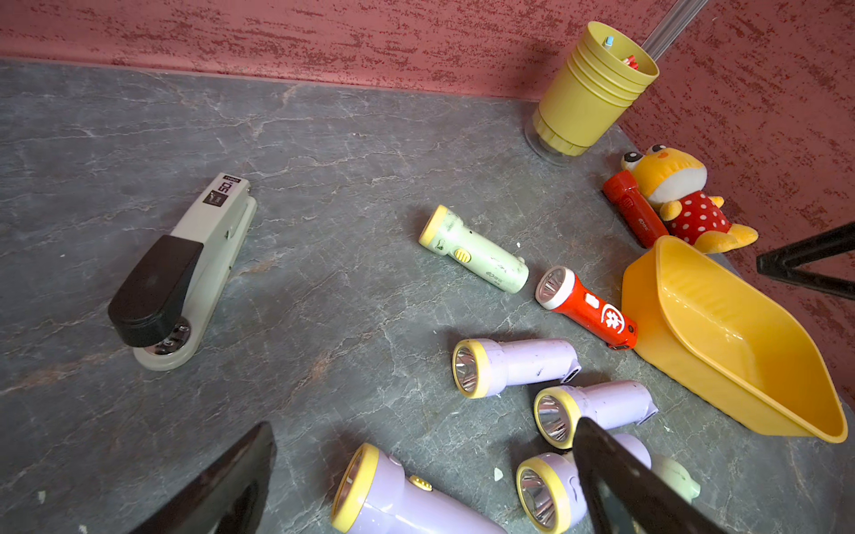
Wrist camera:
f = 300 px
Input: What's the approach-axis offset to the lone lilac flashlight at [384, 495] from the fingertips? In cm, please.
Output: The lone lilac flashlight at [384, 495] is 4.1 cm ahead.
Input: What's the approach-axis offset to the stapler at [185, 267] from the fingertips? In cm, please.
Output: The stapler at [185, 267] is 11.1 cm ahead.
Input: Is the lone lilac flashlight at [384, 495] on the gripper's right or left side?
Output: Should be left.
